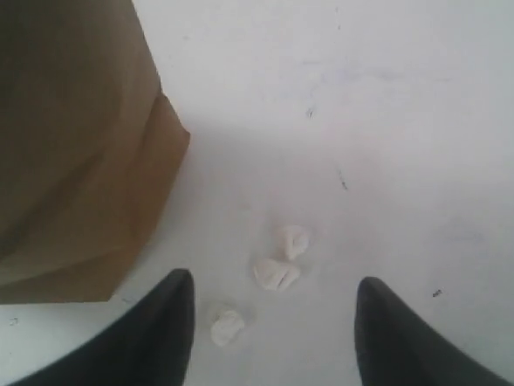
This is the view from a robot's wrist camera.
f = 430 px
Distance and direction, both horizontal and vertical, from the gripper's aim to the bag near 70,156, in cm? Just the number. Count left and down as positive.
Answer:
9.1, -1.9
How much more forward travel do the fingers need to be level with the bag near 70,156, in cm? Just the number.
Answer:
8.5
